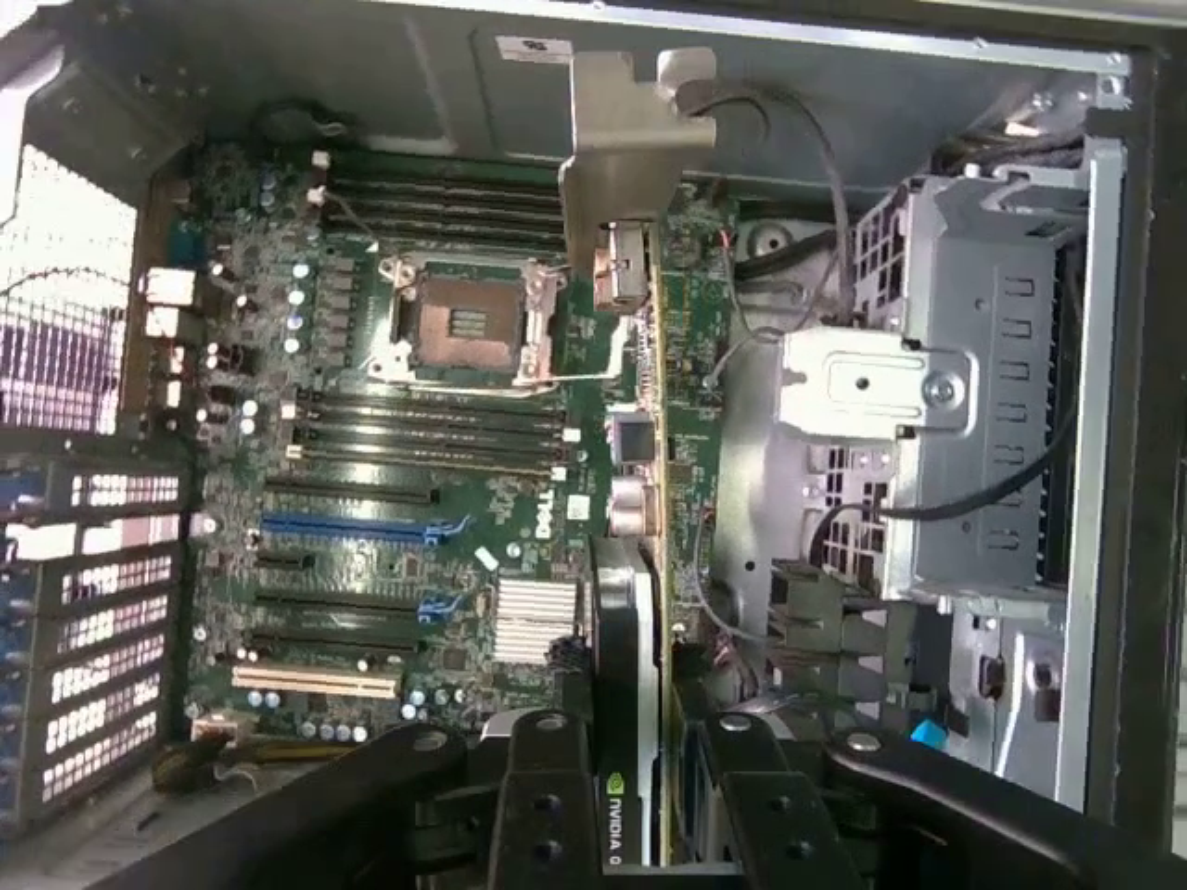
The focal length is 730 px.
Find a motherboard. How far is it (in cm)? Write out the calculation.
Position in the image: (427, 418)
Opposite edges: (196, 438), (716, 465)
Apparent size = sqrt((716 - 196)**2 + (465 - 438)**2) = 521 px
Physical size ~ 28.2 cm
Distance = focal length * physical size / apparent size = 730 * 28.2 / 521 = 39.5 cm
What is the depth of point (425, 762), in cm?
9.5
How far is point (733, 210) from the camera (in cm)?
40.6
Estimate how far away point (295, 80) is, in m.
0.337
